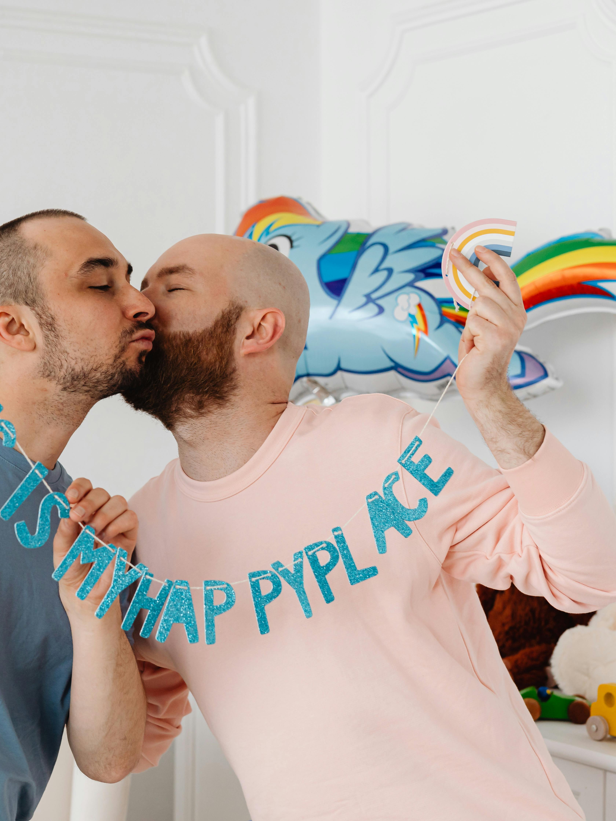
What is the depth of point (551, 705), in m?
2.113
